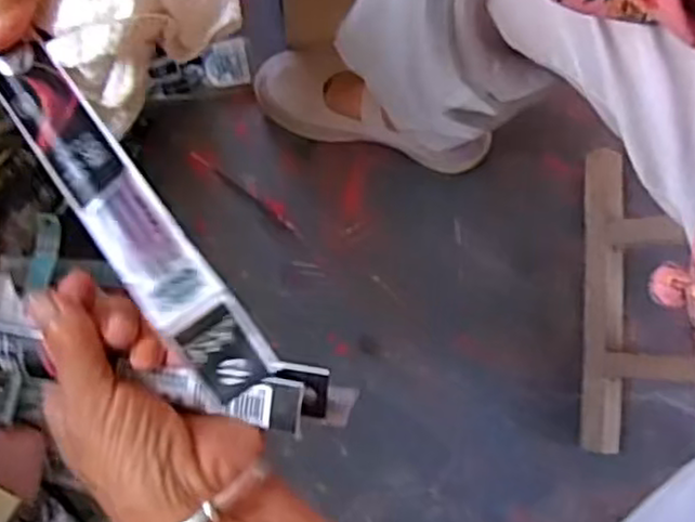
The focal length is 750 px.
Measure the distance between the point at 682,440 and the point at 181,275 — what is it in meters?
0.647

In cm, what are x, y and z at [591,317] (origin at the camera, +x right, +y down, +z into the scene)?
(23.6, 5.4, 74.4)

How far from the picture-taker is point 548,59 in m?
0.411

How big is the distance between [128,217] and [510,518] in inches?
23.42

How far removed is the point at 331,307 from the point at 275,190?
0.432 ft

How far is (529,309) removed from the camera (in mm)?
770

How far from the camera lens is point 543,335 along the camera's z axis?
76.5cm

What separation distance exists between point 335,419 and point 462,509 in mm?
461

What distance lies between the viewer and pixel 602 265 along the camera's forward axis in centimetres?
74.2

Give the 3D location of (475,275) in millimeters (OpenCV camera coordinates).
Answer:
(130, 14, 774)

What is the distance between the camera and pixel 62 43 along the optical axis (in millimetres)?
257

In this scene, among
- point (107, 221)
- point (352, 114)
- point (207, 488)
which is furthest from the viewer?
point (352, 114)

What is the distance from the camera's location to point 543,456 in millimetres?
752

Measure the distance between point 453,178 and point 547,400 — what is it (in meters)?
0.240

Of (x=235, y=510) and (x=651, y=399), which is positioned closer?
(x=235, y=510)

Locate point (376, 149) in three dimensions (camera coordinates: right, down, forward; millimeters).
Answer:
(29, -114, 766)

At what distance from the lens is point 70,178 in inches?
10.06

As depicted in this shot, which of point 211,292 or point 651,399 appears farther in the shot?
point 651,399

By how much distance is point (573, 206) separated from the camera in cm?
78.8

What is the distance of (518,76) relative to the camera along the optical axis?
42.9cm

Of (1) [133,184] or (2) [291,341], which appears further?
(2) [291,341]

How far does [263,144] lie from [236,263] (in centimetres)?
12.5

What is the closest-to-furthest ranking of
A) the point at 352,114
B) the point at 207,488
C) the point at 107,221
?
the point at 107,221, the point at 207,488, the point at 352,114
